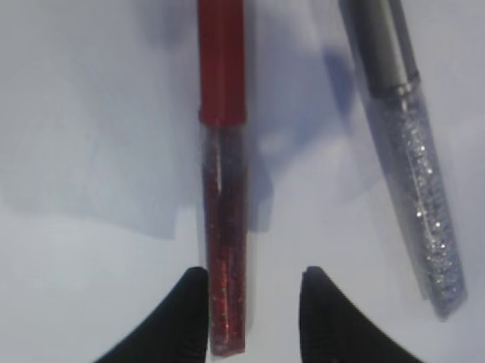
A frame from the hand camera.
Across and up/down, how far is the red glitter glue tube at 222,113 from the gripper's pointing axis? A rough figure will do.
The gripper should go 1 centimeter to the left and 5 centimeters up.

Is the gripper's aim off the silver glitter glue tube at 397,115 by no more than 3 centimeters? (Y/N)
N.

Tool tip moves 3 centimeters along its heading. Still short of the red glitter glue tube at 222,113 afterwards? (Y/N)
N.

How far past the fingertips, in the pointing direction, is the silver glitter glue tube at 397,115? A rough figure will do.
2 centimeters ahead.

